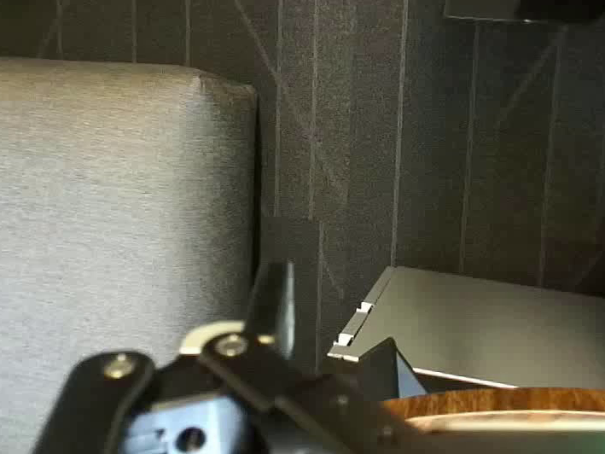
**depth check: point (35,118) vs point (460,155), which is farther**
point (460,155)

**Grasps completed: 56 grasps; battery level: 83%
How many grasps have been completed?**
56 grasps

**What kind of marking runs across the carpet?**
Thin, pale lines run across the dark carpet, some of them slanting.

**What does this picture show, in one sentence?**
It shows a view past a black gripper towards a dark carpet, a grey upholstered piece of furniture, a flat pale panel and a brown wood-look edge.

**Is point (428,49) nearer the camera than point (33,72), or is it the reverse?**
point (33,72)

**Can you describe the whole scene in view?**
A dark carpeted floor with thin pale lines is seen from above, with a large grey fabric-covered piece of furniture on the left. Black gripper parts with metal screws reach in from the bottom. At the lower right there is a flat pale grey panel and the edge of a round, wood-coloured surface.

